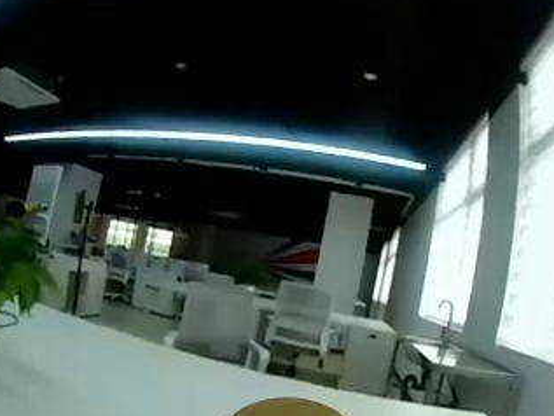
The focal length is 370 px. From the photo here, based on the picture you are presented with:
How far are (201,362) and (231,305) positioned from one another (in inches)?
71.92

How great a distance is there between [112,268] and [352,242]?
3255 millimetres

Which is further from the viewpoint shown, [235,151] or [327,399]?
[235,151]

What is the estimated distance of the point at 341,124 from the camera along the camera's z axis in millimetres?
3904

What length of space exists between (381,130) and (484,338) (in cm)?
251.3

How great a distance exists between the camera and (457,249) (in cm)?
290.9

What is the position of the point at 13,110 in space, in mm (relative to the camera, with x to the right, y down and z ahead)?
(-3567, -1516, 4011)

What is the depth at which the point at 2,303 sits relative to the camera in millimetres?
496

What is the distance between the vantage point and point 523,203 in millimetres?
1823

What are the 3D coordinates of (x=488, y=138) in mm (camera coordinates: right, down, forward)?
(1690, -636, 2647)

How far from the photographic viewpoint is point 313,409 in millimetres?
98

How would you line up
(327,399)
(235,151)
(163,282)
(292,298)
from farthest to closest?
(235,151)
(163,282)
(292,298)
(327,399)

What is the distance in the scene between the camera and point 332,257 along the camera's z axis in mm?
4675

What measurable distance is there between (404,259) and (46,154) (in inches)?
222.28

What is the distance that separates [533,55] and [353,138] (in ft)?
7.865

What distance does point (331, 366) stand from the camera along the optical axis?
3.144m

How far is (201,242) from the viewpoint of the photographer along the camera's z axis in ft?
16.299

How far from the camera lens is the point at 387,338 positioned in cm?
279.7

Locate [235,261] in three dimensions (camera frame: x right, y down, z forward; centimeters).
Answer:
(-56.1, 70.4, 489.4)

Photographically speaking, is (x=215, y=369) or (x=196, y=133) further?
(x=196, y=133)

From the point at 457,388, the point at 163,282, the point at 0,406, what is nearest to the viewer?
the point at 0,406

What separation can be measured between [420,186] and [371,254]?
115.9cm

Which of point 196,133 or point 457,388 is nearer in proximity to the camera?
point 457,388
